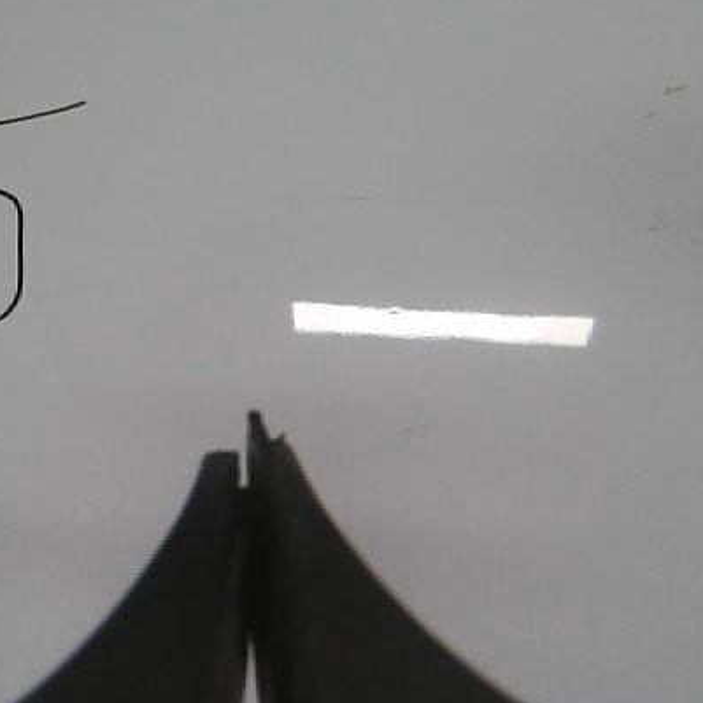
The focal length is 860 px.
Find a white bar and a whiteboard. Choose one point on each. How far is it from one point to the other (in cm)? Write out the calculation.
White bar: pixel (391, 323), depth: about 36.8 cm
Whiteboard: pixel (449, 109), depth: about 37.7 cm
Gap in the image plane: about 9.7 cm
Depth gap = 37.7 - 36.8 = 0.9 cm
Distance = sqrt(gap in the image plane^2 + depth gap^2) = sqrt(9.7^2 + 0.9^2) = 9.7 cm
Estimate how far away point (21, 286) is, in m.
0.40
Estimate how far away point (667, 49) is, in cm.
36.7
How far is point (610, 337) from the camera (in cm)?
35.4
